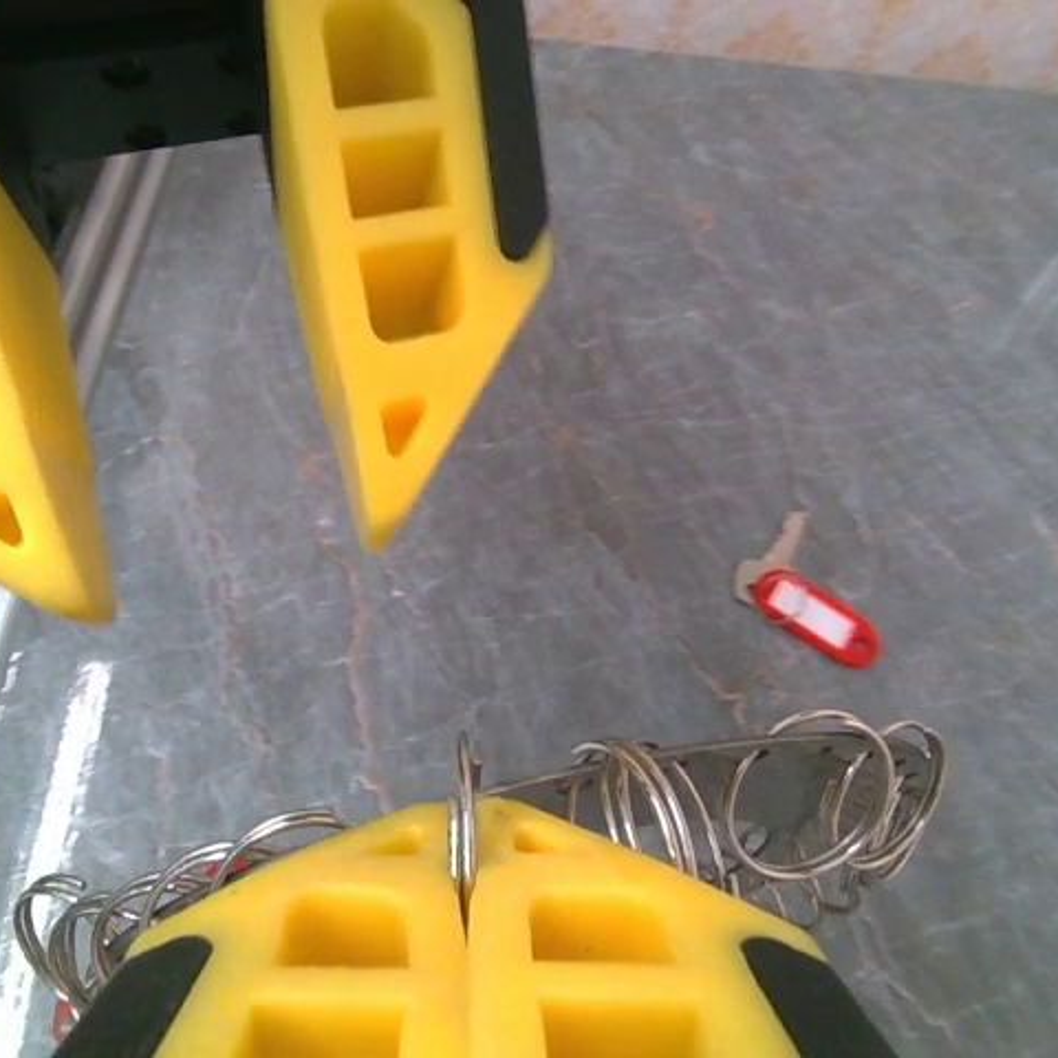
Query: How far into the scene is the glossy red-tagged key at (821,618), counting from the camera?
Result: 30.9 cm
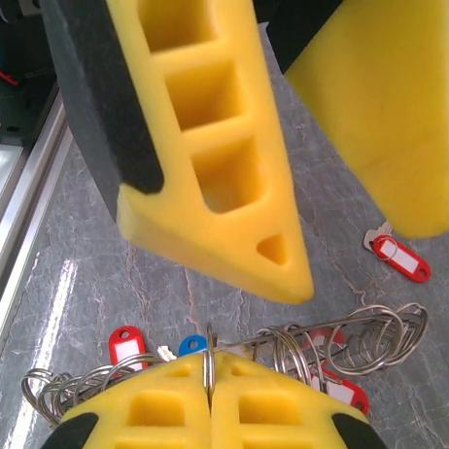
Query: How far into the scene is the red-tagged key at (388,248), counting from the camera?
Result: 29.5 cm
